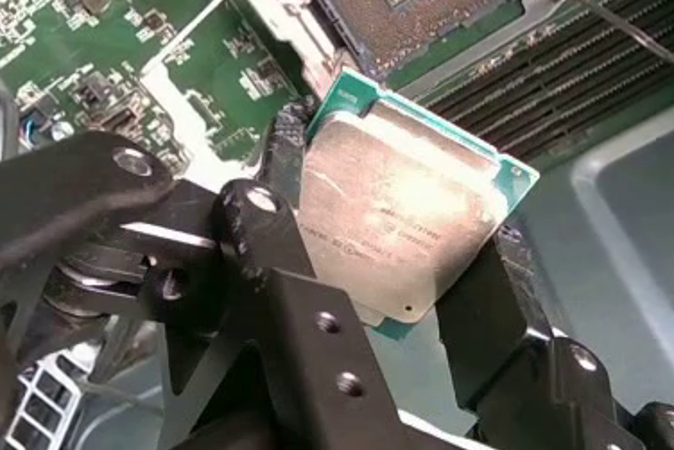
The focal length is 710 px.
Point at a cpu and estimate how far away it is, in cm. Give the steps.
Pixel: (404, 226)
Endpoints: (303, 162), (472, 257)
Size in pixels = √((472 - 303)² + (257 - 162)²) = 194 px
Actual size ≈ 4.0 cm
Distance = focal length · actual size / size in pixels = 710 · 4.0 / 194 = 14.6 cm
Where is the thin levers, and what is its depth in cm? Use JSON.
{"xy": [628, 29], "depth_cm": 19.9}
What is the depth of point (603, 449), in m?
0.094
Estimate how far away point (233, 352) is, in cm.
9.7
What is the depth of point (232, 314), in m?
0.102
